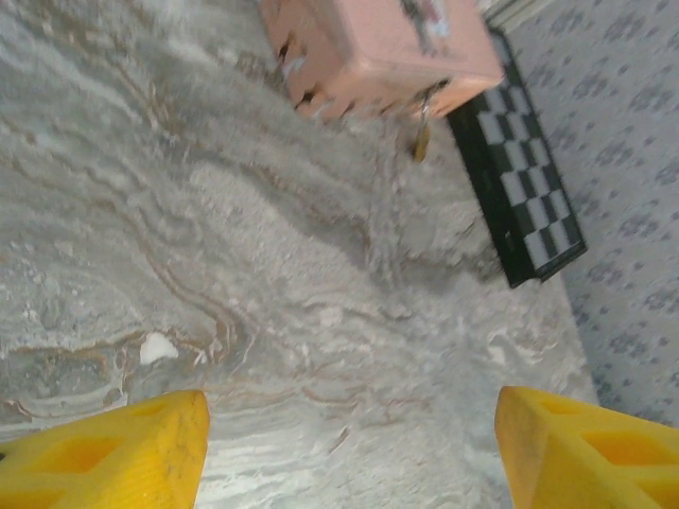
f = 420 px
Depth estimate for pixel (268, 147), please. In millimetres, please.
Its depth is about 337 millimetres.

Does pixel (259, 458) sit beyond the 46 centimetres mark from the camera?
no

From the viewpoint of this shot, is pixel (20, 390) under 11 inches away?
yes

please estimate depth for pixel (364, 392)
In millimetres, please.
334 millimetres or so.

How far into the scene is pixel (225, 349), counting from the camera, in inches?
Looks like 11 inches.

